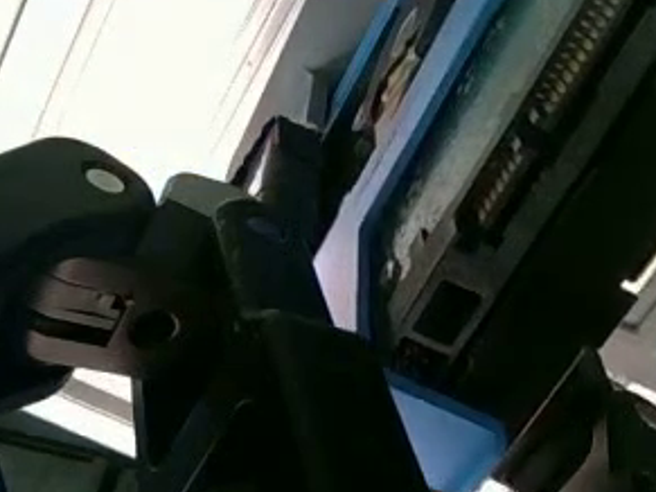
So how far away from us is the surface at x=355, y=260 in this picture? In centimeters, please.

13.0 cm.

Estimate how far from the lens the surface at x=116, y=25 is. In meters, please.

0.249 m.

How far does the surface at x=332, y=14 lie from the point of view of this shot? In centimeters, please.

24.0 cm.

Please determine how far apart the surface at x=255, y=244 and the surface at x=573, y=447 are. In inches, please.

2.1 in.

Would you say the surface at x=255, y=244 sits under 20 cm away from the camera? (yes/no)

Yes.

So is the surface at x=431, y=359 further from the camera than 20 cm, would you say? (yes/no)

No.

